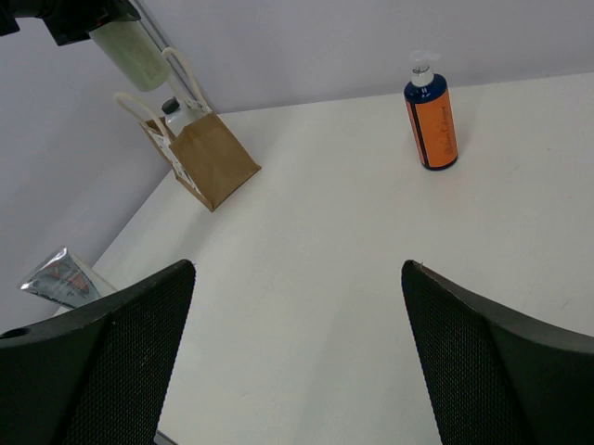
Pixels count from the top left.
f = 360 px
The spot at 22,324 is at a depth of 720 mm.
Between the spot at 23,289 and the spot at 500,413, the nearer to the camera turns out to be the spot at 500,413.
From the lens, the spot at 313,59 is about 779 mm away.
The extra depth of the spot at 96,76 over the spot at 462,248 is 336 mm.
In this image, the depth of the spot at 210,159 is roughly 689 mm.
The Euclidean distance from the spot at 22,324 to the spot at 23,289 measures 330 mm.
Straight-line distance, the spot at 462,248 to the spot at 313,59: 536 mm.
